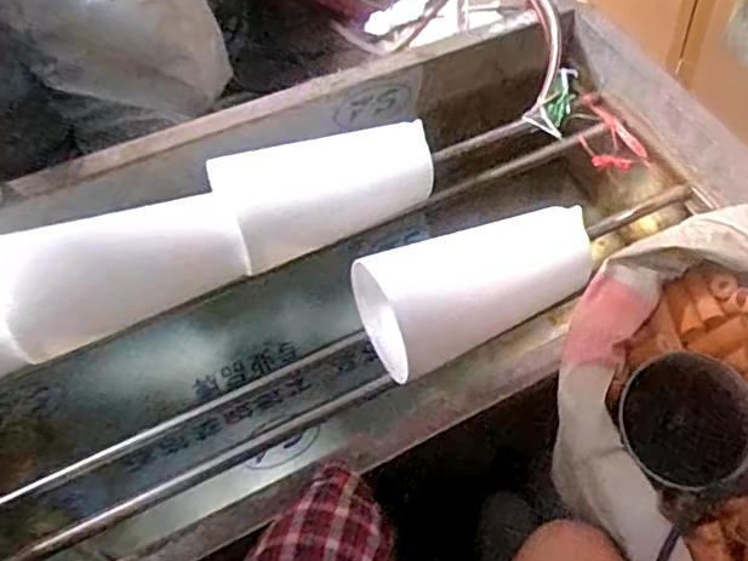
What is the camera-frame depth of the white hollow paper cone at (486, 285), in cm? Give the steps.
Edges: (361, 324), (593, 260)
Physical size across the line of sight: about 24.7 cm
Apparent size = sqrt((593 - 361)^2 + (324 - 260)^2) = 241 px
Focal length: about 690 px
Distance = focal length * physical size / apparent size = 690 * 24.7 / 241 = 70.7 cm
